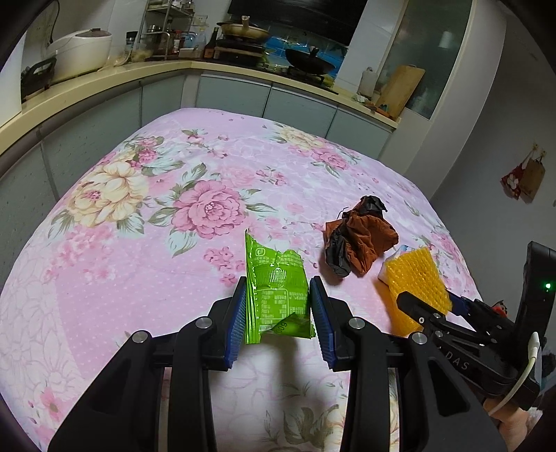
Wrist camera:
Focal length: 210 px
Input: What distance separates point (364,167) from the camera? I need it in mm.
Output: about 419 mm
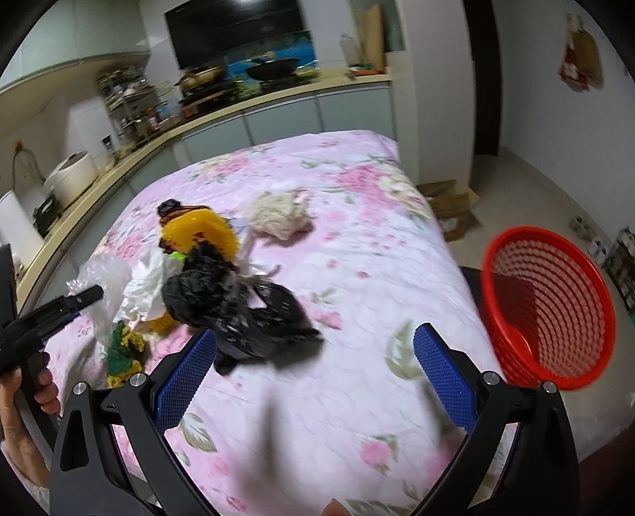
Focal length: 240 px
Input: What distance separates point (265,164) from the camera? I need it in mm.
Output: about 433 mm
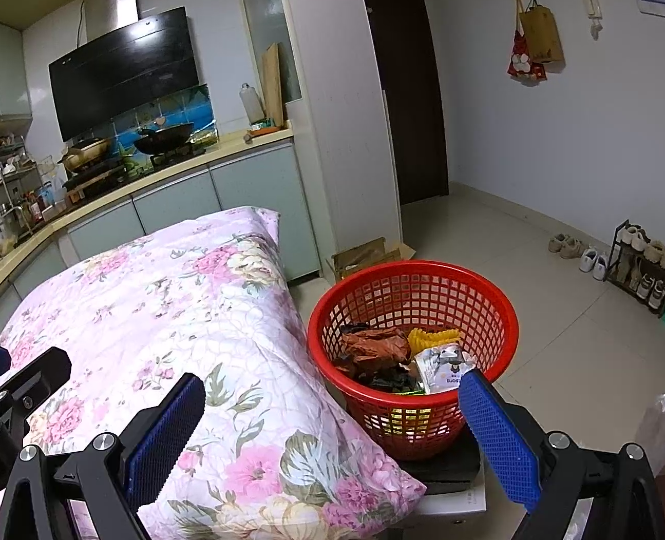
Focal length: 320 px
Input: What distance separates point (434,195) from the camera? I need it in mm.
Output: about 2444 mm
